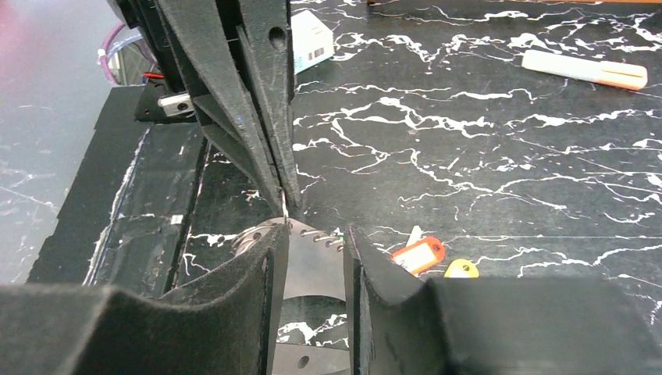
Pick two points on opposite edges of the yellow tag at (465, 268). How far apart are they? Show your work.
Physical size: about 2.2 cm
Edges: (448, 268), (476, 268)
Apparent size = 476 - 448 = 28 px
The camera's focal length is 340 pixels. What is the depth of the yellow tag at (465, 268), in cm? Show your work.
Distance from the camera = focal length * physical size / apparent size = 340 * 2.2 / 28 = 26.7 cm
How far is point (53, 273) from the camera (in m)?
0.280
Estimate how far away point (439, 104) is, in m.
0.356
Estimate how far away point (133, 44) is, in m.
0.435
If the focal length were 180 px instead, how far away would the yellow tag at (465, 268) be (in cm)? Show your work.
Distance from the camera = focal length * physical size / apparent size = 180 * 2.2 / 28 = 14.1 cm
